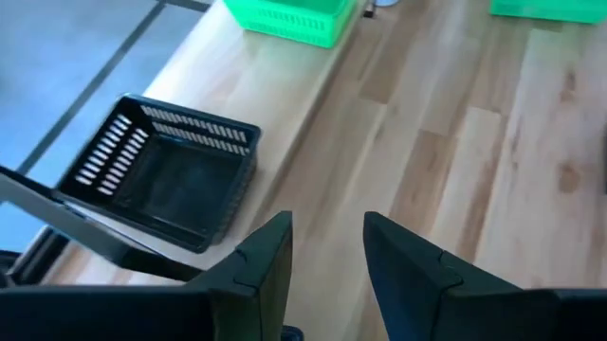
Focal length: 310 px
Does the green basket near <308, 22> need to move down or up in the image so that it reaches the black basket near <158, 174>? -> down
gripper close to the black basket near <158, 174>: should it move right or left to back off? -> right
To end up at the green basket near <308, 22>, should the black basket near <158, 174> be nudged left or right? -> right
